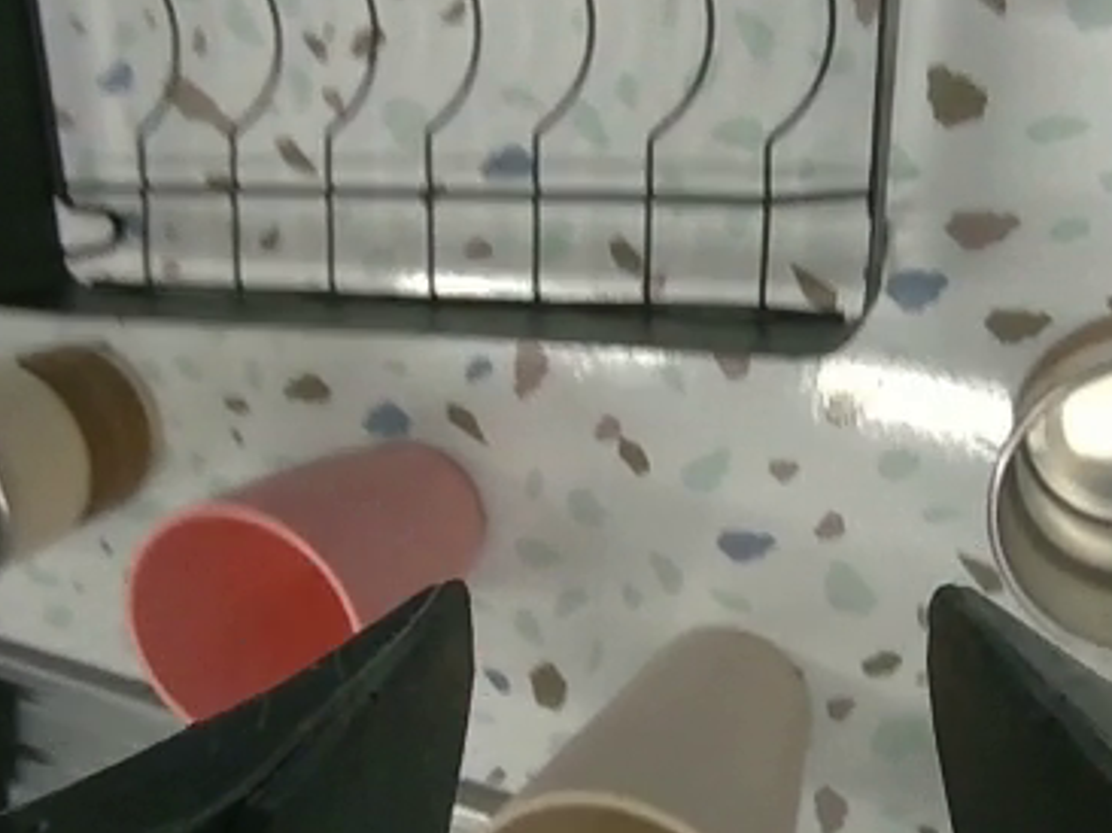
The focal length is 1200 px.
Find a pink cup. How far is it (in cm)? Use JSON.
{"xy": [268, 573], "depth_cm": 38.1}
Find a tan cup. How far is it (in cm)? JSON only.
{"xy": [25, 451], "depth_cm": 38.6}
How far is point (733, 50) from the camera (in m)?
0.356
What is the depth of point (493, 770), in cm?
45.8
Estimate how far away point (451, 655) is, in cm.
13.4
